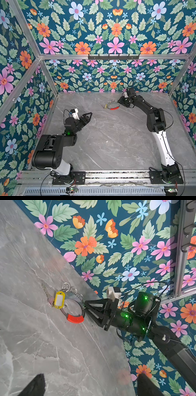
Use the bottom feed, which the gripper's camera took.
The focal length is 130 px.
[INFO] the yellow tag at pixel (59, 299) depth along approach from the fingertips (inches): 8.9
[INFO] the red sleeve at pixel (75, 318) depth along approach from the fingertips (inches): 9.9
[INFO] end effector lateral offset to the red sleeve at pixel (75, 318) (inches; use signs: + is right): -1.7
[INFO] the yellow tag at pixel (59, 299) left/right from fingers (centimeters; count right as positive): -7.5
